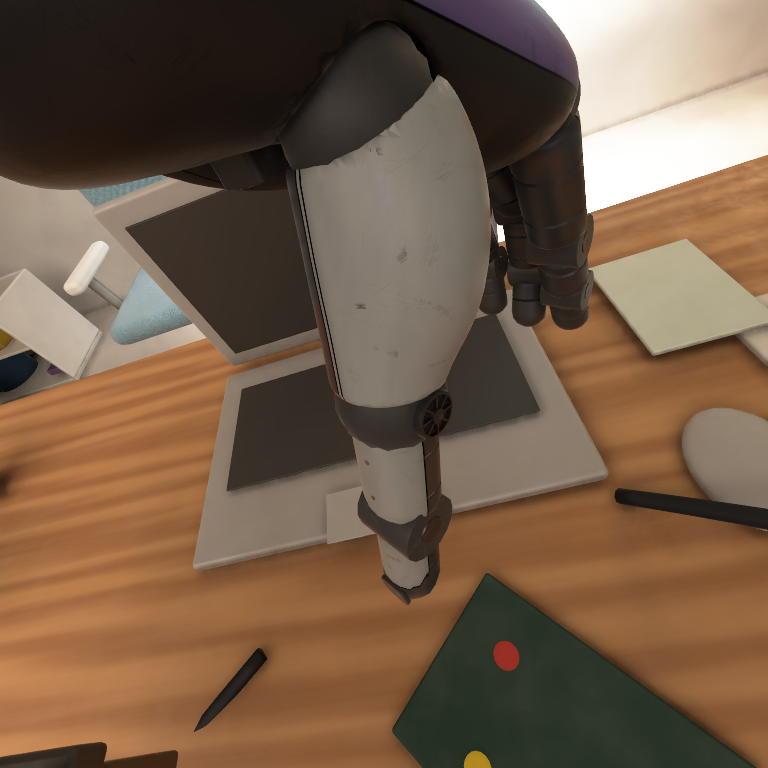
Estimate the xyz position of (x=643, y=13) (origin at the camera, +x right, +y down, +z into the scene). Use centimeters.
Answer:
(126.3, -180.3, 190.5)

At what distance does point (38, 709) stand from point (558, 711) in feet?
1.858

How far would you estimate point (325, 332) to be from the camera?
0.369 feet

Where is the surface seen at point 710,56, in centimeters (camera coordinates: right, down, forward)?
(172.8, -173.4, 207.2)

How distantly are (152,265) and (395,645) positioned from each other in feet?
1.794

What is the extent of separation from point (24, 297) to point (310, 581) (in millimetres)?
2611

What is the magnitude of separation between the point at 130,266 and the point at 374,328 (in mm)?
3096

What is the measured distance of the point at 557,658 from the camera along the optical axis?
0.339 meters

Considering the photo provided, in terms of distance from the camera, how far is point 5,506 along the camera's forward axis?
0.676 m

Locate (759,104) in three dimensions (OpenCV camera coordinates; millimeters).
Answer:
(1922, -1431, 2003)

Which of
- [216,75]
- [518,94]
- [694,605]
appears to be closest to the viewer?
[216,75]

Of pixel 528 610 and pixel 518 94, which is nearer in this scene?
pixel 518 94

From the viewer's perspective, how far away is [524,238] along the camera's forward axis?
25.3cm

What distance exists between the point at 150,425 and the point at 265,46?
2.463 feet

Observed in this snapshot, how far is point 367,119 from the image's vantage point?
80mm

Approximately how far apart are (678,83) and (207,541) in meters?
3.091

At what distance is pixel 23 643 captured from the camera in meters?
0.507

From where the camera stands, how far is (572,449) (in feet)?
1.420

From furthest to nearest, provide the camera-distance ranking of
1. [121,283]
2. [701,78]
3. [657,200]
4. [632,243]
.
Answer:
1. [121,283]
2. [701,78]
3. [657,200]
4. [632,243]

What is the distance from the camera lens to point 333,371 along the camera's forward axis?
4.69 inches

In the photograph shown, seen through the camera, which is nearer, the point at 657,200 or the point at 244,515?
the point at 244,515

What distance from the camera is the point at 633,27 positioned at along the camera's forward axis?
1941mm

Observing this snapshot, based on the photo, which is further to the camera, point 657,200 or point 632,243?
point 657,200
